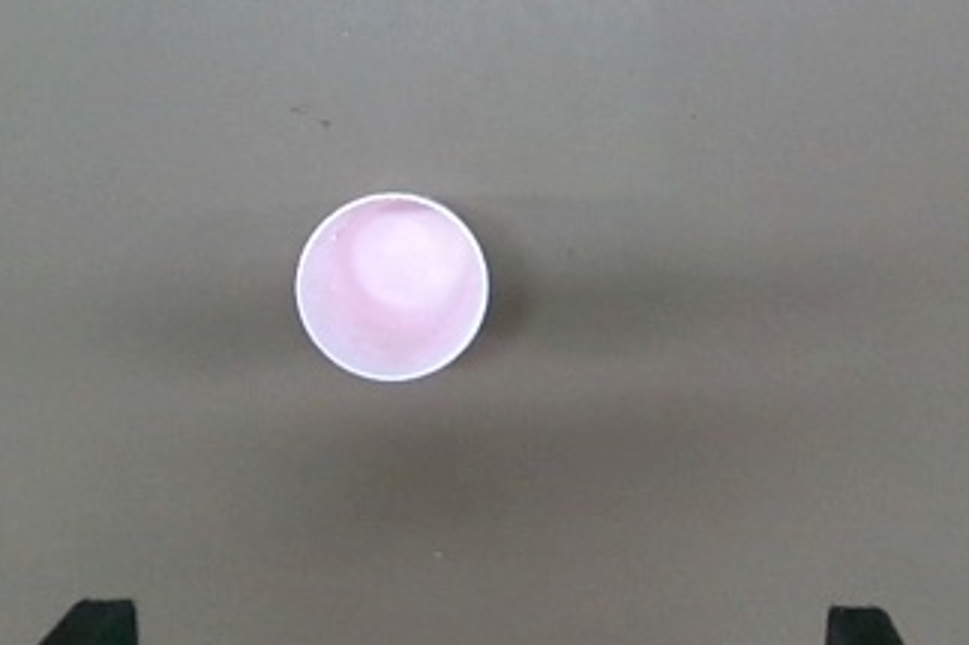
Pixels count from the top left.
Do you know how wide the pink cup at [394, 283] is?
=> approx. 8.1 cm
